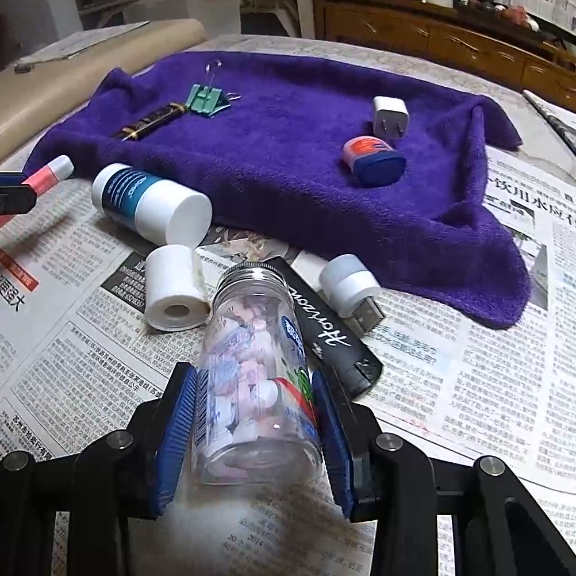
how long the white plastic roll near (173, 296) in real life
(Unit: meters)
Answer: 0.040 m
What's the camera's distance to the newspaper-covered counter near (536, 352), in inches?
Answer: 5.5 in
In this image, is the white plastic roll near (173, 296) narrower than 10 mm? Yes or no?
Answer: No
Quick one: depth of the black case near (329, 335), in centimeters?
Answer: 14.5 cm
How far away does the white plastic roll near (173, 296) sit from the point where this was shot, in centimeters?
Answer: 14.8 cm
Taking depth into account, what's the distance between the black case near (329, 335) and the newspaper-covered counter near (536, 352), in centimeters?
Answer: 11.6 cm
